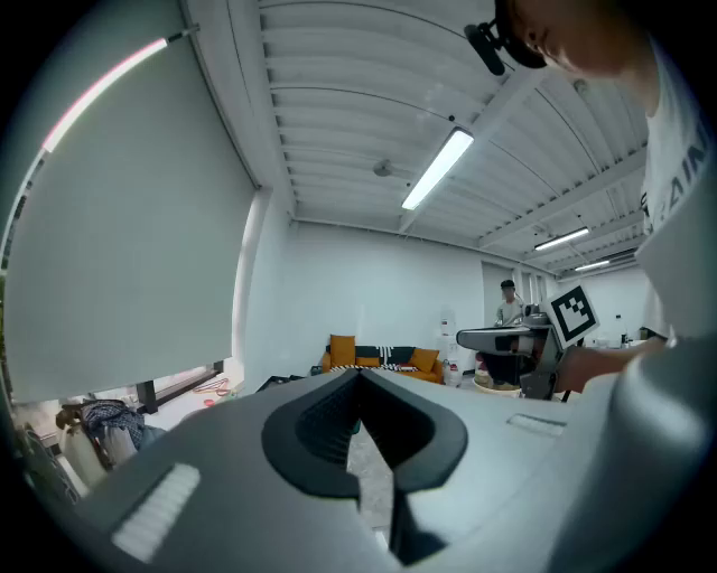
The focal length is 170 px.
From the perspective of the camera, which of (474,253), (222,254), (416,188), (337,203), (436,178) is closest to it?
(222,254)

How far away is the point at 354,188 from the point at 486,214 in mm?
2274

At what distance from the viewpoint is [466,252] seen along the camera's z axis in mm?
3415

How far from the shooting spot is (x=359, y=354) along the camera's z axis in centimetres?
254.5

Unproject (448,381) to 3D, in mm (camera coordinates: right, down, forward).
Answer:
(1265, 1349, 2027)

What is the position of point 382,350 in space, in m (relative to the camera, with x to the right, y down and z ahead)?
(0.391, 1.078, 2.659)

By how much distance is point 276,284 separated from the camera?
237.6 centimetres

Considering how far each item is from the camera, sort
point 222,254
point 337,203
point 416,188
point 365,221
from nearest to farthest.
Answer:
point 222,254 → point 416,188 → point 337,203 → point 365,221

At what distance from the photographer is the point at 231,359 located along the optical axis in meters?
1.402

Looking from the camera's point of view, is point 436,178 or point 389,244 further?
point 389,244

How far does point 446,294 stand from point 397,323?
3.964 feet

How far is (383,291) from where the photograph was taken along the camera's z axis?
9.556 ft

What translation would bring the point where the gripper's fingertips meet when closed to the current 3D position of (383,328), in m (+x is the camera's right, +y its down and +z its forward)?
(0.415, 0.678, 2.689)

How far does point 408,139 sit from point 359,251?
1.891 metres

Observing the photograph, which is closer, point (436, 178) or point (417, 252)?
point (436, 178)

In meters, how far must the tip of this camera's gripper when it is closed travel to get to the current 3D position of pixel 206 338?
1.619

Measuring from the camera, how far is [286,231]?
260.8 cm

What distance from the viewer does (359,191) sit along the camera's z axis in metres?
2.308

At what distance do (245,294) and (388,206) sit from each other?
7.913 feet

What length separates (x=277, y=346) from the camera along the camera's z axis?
2.419 m

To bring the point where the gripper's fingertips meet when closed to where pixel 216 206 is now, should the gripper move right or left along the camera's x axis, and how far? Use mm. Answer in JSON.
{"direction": "left", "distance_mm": 1191}

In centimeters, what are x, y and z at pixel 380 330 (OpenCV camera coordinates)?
(36.4, 76.5, 278.2)

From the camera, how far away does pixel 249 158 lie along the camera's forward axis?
130.3cm

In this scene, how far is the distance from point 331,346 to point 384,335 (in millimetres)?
922

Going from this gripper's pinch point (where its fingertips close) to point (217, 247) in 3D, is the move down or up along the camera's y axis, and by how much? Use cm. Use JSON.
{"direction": "up", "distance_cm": 38.1}

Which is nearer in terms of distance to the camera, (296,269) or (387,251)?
(296,269)

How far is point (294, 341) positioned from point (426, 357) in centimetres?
207.6
